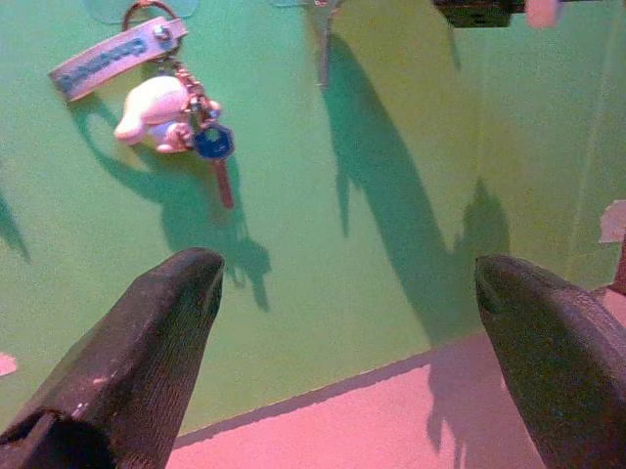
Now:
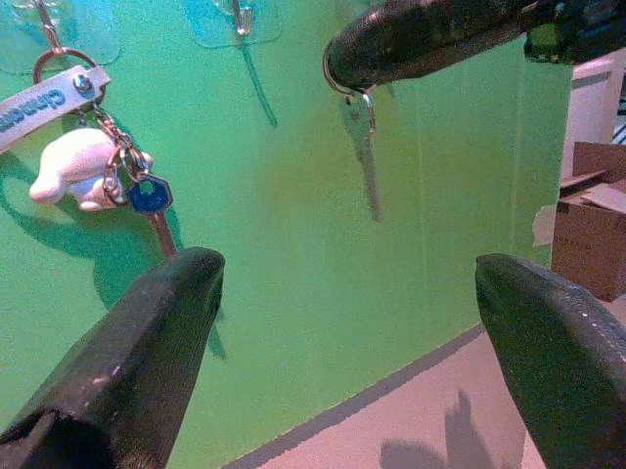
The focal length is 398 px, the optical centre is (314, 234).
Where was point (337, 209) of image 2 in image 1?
[391, 178]
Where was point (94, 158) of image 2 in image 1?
[170, 104]
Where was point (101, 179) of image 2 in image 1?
[174, 123]
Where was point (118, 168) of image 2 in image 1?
[190, 114]
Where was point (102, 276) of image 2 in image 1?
[166, 215]
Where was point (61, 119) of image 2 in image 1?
[142, 66]
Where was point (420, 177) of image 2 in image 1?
[480, 155]
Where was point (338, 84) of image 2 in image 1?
moved
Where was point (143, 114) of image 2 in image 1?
[214, 68]
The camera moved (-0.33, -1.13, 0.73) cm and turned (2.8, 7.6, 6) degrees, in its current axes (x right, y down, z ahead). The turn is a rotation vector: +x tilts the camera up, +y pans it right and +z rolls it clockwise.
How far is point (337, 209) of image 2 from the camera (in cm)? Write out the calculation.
Same point in image 1: (391, 178)
Lens distortion: small
Corrected for the turn = (391, 178) rotated by (-2.8, -7.6, -6) degrees = (332, 194)
Parallax in y = 194 - 209 = -15 px
Pixels from centre = 194 - 234 = -40 px
Depth = (focal length · move down - pixels from centre · move ahead) / parallax = (398 · (-1.13) - (-40) · 0.73) / (-15) = (-449.74 - (-29.2)) / (-15) = -420.54 / (-15) = 28.0 cm
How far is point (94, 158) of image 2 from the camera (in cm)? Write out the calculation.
Same point in image 1: (170, 104)
Lens distortion: small
Corrected for the turn = (170, 104) rotated by (-2.8, -7.6, -6) degrees = (97, 137)
Parallax in y = 137 - 158 = -21 px
Pixels from centre = 137 - 234 = -97 px
Depth = (focal length · move down - pixels from centre · move ahead) / parallax = (398 · (-1.13) - (-97) · 0.73) / (-21) = (-449.74 - (-70.81)) / (-21) = -378.93 / (-21) = 18.0 cm
